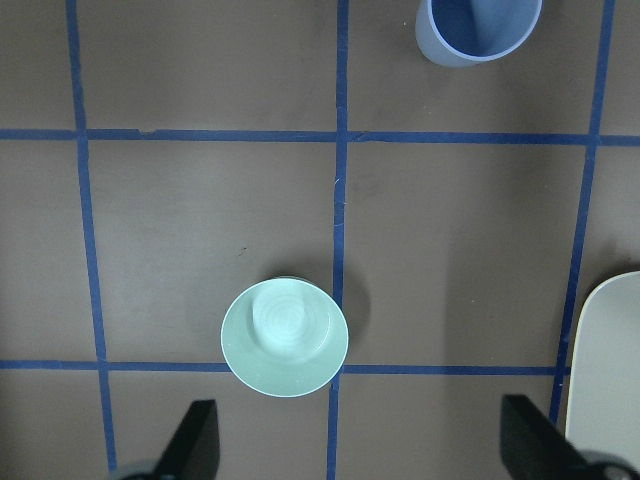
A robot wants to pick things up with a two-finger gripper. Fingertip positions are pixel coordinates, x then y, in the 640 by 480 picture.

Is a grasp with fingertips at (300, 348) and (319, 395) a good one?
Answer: Yes

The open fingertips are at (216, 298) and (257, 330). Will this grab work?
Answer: Yes

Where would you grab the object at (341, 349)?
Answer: [[323, 334], [355, 340]]

